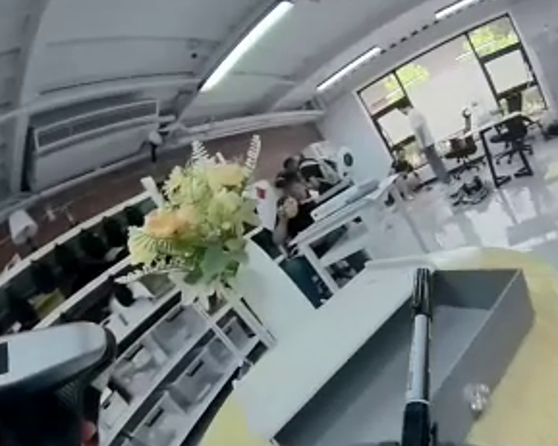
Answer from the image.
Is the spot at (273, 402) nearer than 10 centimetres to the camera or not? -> nope
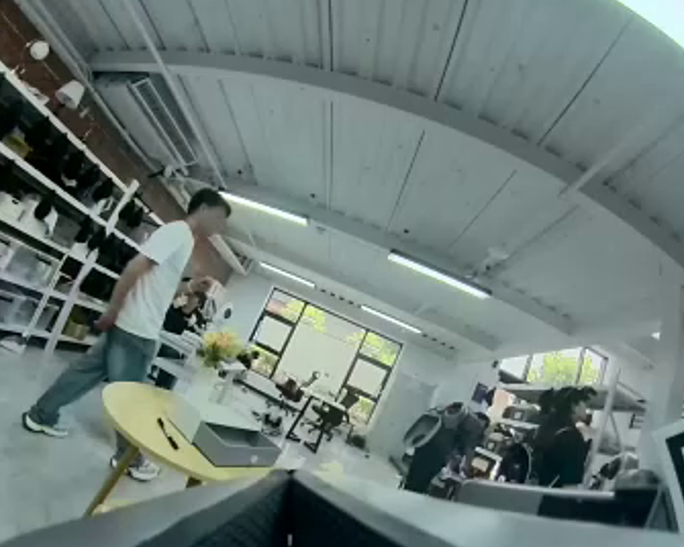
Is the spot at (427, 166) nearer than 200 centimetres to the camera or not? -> nope
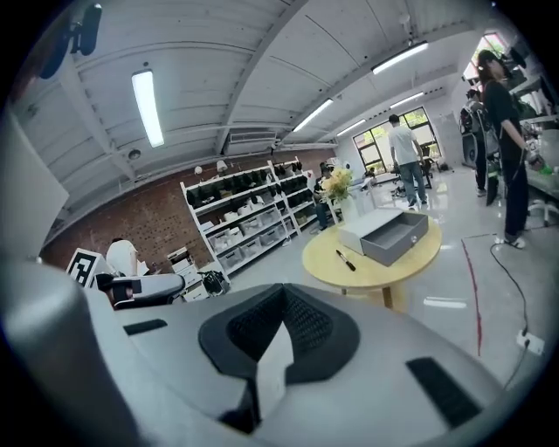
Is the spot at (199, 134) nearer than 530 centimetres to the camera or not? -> yep
